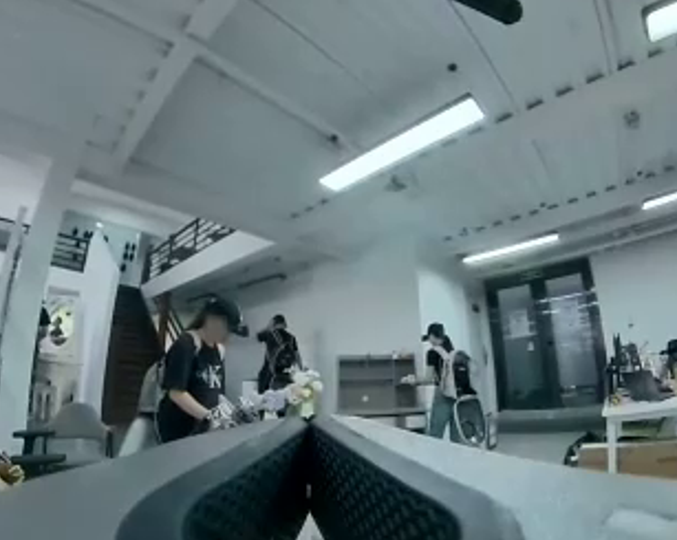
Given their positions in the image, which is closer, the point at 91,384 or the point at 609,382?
the point at 609,382

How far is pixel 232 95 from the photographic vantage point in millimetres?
2060

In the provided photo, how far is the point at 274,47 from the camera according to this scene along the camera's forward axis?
1.705 m

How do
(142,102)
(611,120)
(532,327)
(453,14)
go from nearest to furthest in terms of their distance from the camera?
(453,14) < (142,102) < (611,120) < (532,327)

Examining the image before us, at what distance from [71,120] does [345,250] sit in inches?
143.05

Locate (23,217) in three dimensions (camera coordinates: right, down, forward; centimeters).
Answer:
(-197.1, -30.7, 157.0)

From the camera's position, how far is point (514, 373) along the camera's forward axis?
552.1cm

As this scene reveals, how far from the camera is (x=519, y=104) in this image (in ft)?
7.189

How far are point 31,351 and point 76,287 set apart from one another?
628.5cm

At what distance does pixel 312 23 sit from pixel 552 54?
1546 millimetres

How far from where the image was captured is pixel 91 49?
1.514 meters

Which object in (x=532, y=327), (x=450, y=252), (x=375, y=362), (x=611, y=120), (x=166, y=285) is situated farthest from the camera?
(x=166, y=285)

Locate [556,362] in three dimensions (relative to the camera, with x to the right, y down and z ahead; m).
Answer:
(3.702, 1.597, 5.123)

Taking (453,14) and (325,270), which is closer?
(453,14)

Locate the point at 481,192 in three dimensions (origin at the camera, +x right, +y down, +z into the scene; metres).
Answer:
(1.576, -0.828, 3.471)

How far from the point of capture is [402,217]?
3.999 m

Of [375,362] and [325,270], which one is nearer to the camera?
[375,362]

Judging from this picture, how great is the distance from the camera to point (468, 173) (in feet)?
10.217

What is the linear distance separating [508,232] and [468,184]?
53.03 inches

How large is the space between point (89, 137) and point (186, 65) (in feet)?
4.803

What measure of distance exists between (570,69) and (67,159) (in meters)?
3.931

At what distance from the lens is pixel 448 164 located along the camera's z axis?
2.955 m

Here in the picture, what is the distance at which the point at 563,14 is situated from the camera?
1443 millimetres
